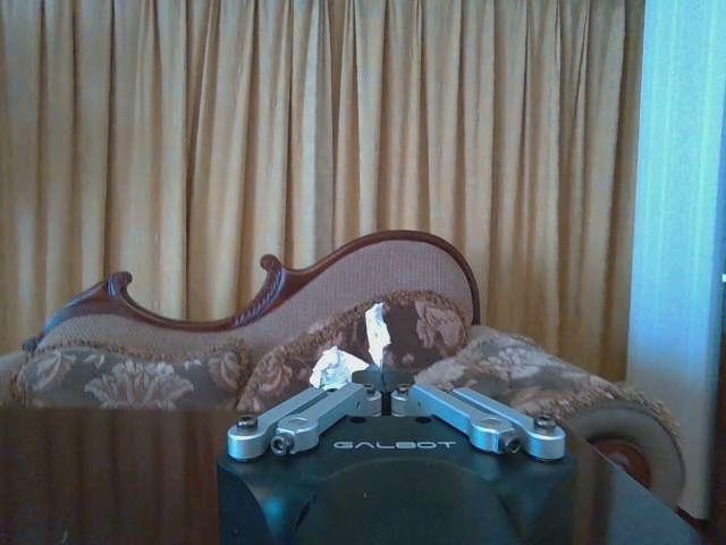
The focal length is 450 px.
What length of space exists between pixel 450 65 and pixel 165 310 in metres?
1.883

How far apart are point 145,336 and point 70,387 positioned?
0.993 feet

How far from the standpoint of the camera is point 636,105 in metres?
2.283

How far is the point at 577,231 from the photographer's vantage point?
7.711 feet

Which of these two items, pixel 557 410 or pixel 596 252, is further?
pixel 596 252

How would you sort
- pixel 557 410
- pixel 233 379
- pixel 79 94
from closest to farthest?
pixel 557 410 → pixel 233 379 → pixel 79 94

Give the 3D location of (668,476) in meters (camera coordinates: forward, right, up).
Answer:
(0.873, 0.615, -0.398)

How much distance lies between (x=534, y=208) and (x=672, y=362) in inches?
38.82

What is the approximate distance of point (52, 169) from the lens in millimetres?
2134

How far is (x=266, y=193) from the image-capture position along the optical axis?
7.210 feet

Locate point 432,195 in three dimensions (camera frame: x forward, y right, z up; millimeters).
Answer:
(2279, 382, 409)

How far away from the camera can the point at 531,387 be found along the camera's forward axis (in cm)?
100.8

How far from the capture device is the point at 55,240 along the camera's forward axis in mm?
2156

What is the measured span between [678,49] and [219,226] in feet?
6.786

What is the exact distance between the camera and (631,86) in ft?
7.484

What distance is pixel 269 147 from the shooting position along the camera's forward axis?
218.7 cm

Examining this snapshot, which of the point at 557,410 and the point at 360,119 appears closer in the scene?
the point at 557,410

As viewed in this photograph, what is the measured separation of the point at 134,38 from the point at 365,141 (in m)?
1.223

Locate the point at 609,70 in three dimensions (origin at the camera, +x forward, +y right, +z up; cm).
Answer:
(229.1, 130.8, 106.5)

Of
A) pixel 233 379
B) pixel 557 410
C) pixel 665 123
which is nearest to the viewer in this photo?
pixel 557 410

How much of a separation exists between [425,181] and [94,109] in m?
1.661

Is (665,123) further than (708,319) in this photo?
Yes

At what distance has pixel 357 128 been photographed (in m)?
2.229
